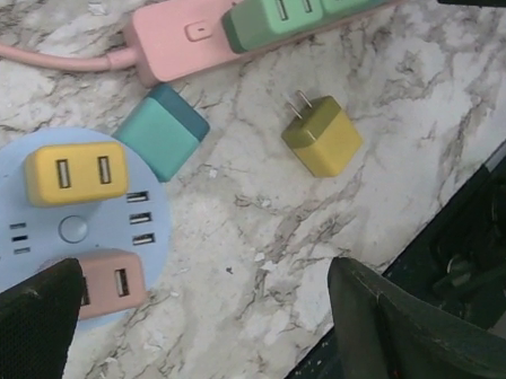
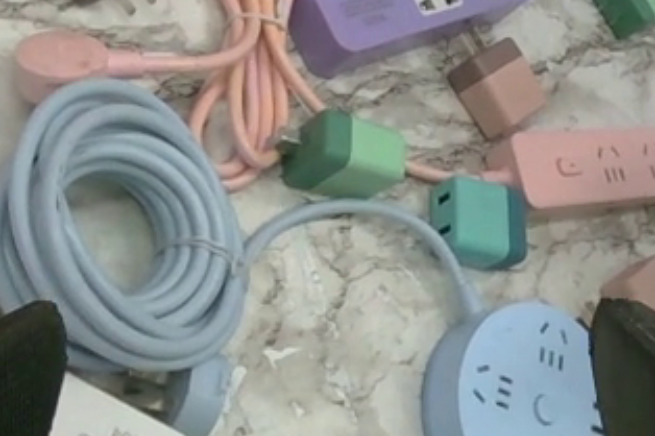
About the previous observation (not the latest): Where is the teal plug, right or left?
left
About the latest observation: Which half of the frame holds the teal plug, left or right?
right
